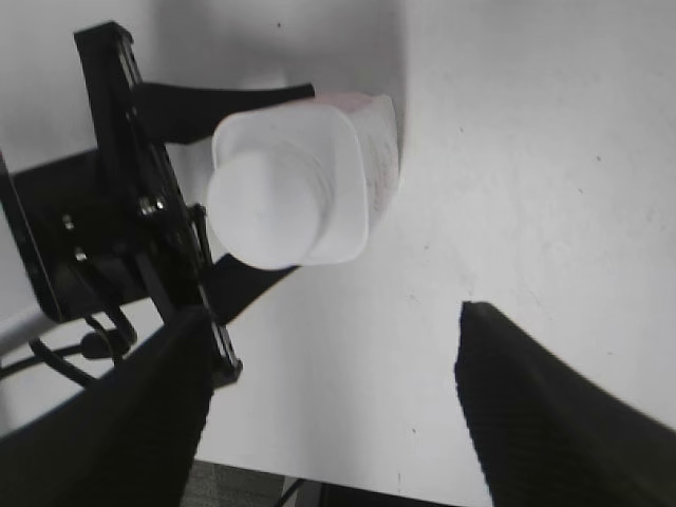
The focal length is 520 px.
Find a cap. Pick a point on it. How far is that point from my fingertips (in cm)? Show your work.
Where the fingertips would meet: at (335, 342), depth ≈ 12.1 cm
Cap: at (265, 211), depth ≈ 15.8 cm
Ahead = object depth - fingertip depth = 15.8 - 12.1 = 3.7 cm
Right of the fingertips ≈ -2.2 cm
Down from the fingertips ≈ -3.2 cm
Straight-line distance = sqrt(ahead^2 + right^2 + down^2) = sqrt(3.7^2 + (-2.2)^2 + (-3.2)^2) = 5.4 cm
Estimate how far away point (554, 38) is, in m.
0.226
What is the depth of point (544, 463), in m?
0.076
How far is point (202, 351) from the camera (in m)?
0.112
